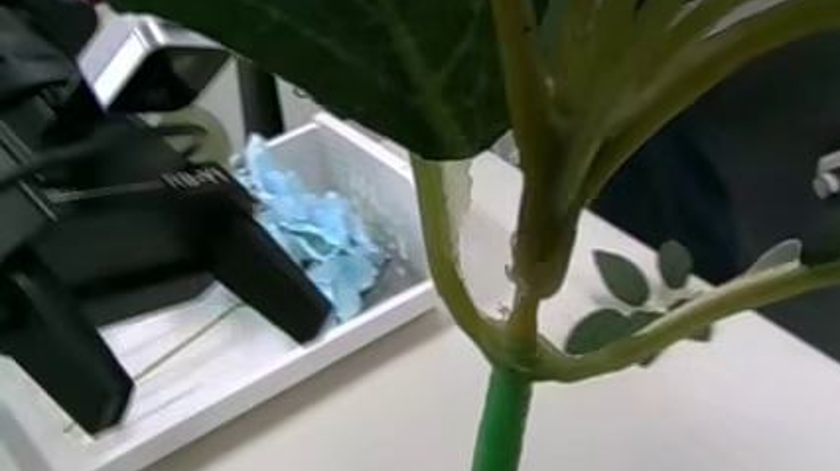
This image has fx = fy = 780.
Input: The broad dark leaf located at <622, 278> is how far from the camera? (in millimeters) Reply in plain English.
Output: Seen from the camera, the broad dark leaf located at <622, 278> lies at a depth of 637 millimeters.
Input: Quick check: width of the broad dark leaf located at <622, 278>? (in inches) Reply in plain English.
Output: A gripper closing on the broad dark leaf located at <622, 278> needs an opening of about 1.2 inches.
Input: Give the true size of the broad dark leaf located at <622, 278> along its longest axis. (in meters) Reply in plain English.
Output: The longest side of the broad dark leaf located at <622, 278> is approximately 0.058 meters.
